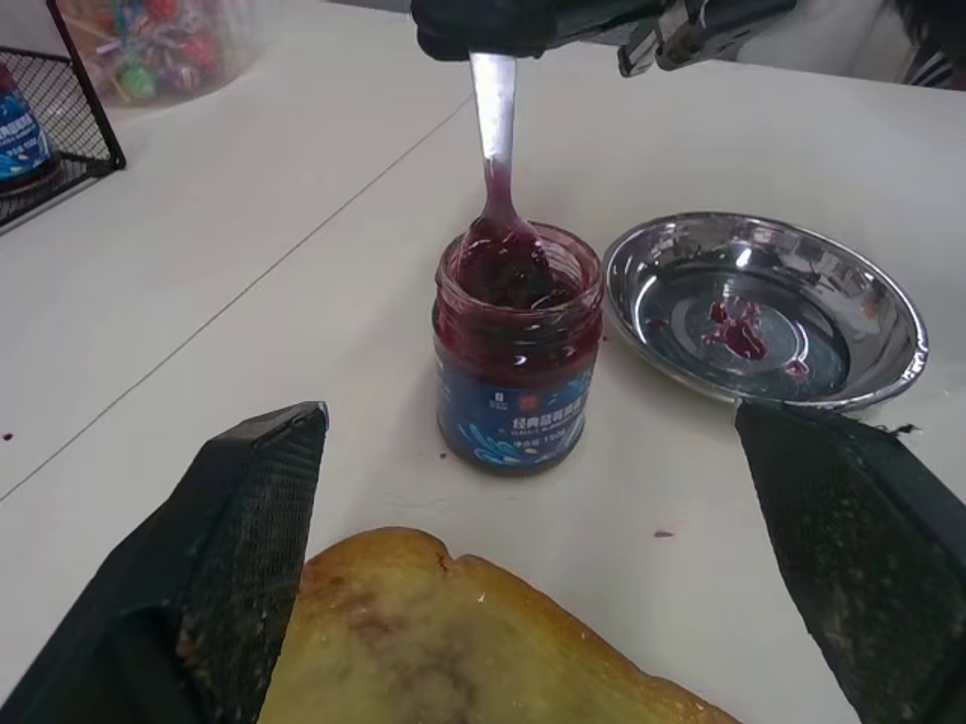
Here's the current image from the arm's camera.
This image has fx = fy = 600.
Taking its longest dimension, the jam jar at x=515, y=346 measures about 8 centimeters.
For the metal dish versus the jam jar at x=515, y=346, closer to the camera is the jam jar.
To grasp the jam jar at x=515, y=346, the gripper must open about 5 centimeters.
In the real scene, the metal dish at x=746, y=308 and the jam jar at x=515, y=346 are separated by 17 centimeters, point to point.
